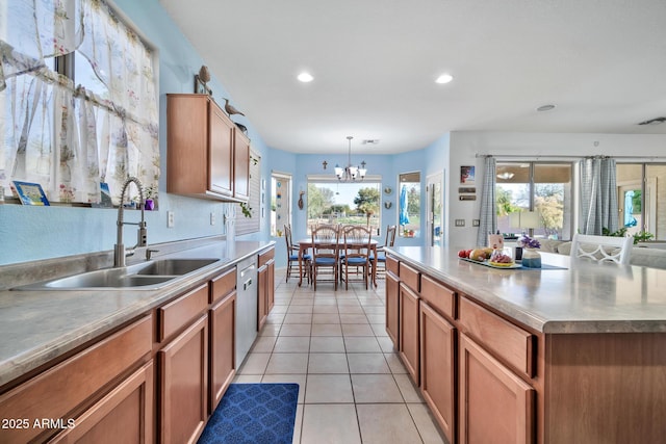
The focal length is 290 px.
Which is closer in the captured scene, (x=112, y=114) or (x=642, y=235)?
(x=112, y=114)

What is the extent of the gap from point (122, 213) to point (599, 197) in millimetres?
6547

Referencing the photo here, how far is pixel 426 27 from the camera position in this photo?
7.44 ft

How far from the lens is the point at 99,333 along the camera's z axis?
2.26ft

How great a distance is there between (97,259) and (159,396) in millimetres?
781

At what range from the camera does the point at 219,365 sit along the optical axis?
1618mm

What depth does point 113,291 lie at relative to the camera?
97 centimetres

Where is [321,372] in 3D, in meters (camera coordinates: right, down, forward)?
(-0.09, 1.10, 2.14)

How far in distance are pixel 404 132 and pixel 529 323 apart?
4.70 meters

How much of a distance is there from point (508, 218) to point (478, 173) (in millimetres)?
925

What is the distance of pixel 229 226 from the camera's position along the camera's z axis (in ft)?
11.8

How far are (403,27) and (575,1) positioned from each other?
1145 mm

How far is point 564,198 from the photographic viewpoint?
522 centimetres

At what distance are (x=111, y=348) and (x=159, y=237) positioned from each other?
1392mm

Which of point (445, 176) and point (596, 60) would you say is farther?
point (445, 176)

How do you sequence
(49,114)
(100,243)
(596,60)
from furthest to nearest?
(596,60) → (100,243) → (49,114)

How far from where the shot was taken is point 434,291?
4.93 feet

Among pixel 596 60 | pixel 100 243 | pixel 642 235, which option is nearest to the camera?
pixel 100 243

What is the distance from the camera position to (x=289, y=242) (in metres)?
5.30

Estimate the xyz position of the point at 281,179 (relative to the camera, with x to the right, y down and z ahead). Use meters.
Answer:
(-1.15, -0.95, 6.55)

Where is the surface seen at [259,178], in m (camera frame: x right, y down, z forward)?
(-1.33, -0.79, 5.32)

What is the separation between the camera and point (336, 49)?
8.44 feet
